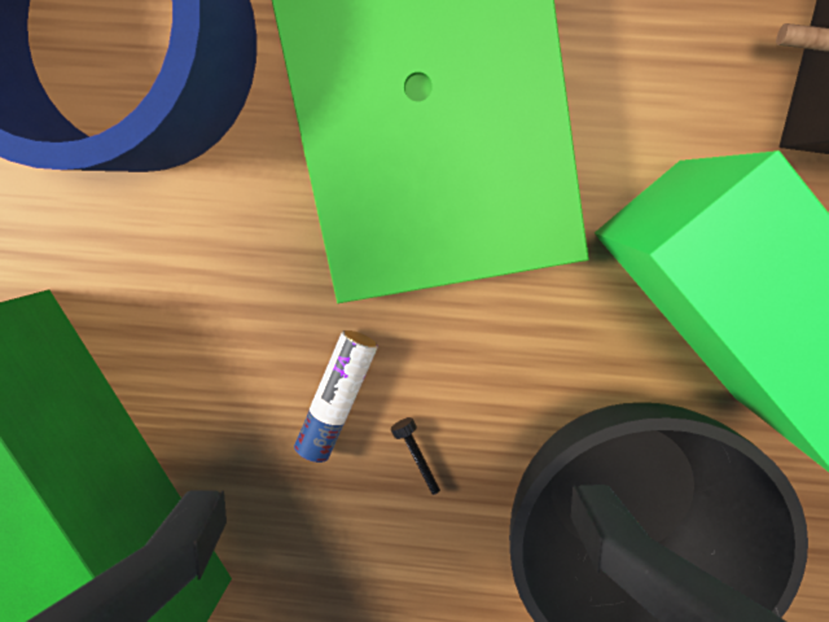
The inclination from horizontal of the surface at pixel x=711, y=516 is 56°.
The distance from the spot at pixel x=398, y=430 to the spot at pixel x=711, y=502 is 119 millimeters.
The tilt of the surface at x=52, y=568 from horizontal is 0°.
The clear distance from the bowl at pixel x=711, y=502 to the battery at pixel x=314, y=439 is 66 millimeters.
